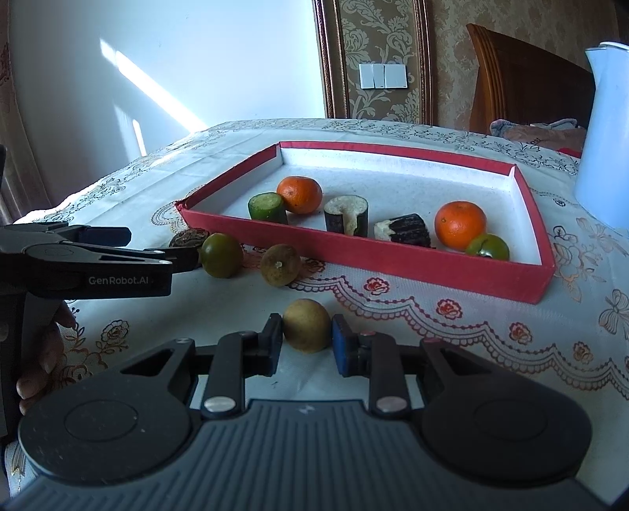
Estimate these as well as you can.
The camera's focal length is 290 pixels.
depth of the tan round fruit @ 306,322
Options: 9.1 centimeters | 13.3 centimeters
13.3 centimeters
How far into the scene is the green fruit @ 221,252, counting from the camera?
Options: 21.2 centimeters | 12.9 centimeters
21.2 centimeters
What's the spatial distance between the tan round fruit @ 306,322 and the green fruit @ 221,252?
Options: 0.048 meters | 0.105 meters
0.105 meters
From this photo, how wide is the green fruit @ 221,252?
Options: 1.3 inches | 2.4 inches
1.3 inches
